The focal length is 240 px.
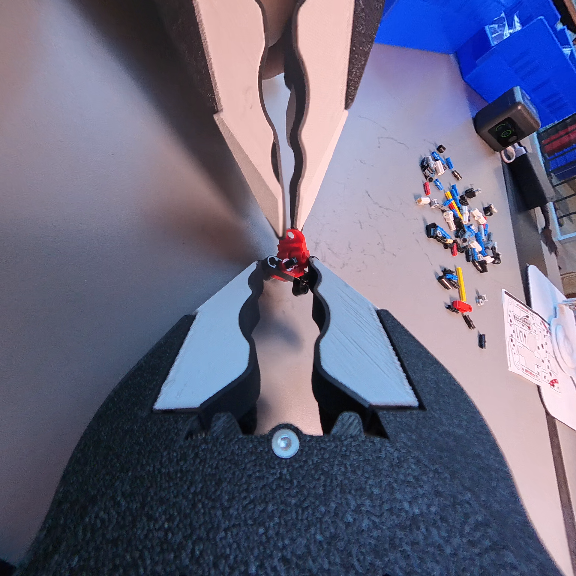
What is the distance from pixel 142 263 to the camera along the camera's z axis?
12.4 cm

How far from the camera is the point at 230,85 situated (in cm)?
10.1

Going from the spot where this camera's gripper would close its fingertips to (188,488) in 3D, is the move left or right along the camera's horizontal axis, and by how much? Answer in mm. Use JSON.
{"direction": "left", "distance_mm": 19}

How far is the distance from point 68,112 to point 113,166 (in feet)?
0.10

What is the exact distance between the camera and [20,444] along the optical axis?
9.1cm

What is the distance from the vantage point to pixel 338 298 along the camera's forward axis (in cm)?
10.3

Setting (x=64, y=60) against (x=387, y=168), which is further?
(x=387, y=168)

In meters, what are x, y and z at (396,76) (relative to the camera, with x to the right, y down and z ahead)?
(0.140, -0.273, 0.312)

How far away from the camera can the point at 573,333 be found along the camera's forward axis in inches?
15.72

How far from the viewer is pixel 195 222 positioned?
14.3 centimetres

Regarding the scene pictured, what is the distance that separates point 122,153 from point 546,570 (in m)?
0.20

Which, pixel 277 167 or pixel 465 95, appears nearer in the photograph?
pixel 277 167

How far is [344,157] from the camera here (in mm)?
224

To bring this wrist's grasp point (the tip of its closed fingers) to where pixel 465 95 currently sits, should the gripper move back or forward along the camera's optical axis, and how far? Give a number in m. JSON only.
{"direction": "forward", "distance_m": 0.269}

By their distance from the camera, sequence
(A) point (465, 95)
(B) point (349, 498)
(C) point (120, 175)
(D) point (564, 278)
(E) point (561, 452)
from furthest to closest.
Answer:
(D) point (564, 278), (A) point (465, 95), (E) point (561, 452), (C) point (120, 175), (B) point (349, 498)

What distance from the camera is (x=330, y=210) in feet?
0.65

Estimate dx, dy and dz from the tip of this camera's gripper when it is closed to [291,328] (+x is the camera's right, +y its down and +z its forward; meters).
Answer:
(0.002, 0.041, 0.005)

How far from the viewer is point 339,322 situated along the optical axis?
9.0cm

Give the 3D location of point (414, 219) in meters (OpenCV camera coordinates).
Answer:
(0.135, -0.073, 0.258)

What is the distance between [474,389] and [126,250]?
1.041 feet

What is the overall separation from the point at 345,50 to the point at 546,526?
444mm

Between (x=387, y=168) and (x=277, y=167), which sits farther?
(x=387, y=168)

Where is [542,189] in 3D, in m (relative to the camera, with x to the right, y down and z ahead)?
(0.456, -0.176, 0.433)

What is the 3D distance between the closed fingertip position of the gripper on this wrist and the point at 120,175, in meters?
0.10

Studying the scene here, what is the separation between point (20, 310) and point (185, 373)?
86 mm

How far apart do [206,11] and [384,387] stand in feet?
0.47

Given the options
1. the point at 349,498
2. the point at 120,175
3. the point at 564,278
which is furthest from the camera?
the point at 564,278
